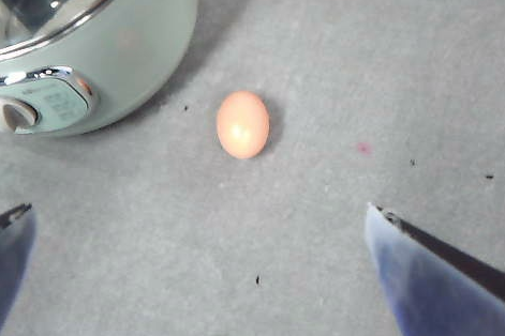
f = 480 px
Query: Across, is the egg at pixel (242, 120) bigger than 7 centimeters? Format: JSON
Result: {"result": false}
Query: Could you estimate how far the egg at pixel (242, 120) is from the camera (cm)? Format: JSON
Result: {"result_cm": 37.7}
